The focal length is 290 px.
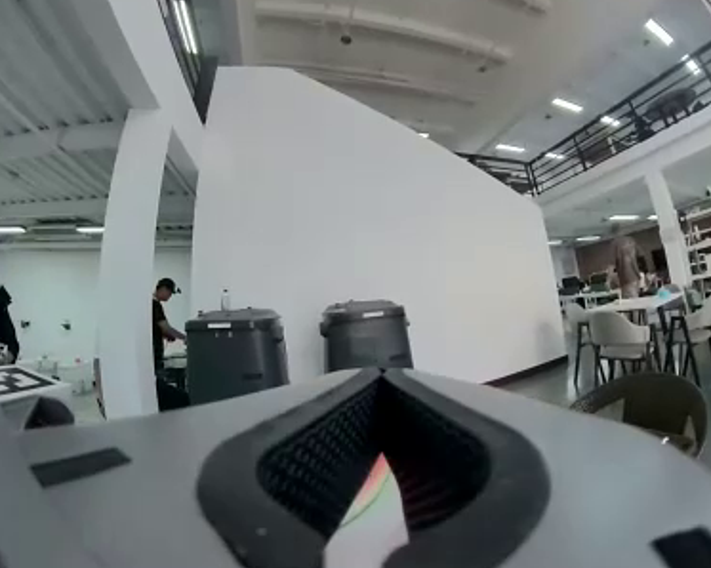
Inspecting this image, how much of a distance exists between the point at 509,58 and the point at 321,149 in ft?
17.687

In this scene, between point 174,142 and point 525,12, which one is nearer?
point 174,142

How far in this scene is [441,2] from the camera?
3402 millimetres

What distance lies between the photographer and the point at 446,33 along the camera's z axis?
3998 mm

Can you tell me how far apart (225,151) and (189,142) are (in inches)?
14.55

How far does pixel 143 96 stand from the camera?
4.194 feet

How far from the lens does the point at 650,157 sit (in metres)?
2.523

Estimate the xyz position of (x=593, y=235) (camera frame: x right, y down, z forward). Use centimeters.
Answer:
(581.5, -96.1, 562.0)

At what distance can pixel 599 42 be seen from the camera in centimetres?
278.5

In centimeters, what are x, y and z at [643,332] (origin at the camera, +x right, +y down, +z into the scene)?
(192.8, 43.7, 144.4)

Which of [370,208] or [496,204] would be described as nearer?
[370,208]

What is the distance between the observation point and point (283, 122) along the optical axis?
243.5 cm

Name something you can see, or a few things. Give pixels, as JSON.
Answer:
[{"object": "plate", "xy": [361, 549]}]

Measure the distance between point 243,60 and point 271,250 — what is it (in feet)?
11.302

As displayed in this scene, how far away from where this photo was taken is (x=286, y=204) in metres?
2.395

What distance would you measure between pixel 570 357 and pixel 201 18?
7.310 meters

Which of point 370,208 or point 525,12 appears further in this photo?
point 525,12

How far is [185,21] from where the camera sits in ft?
5.552
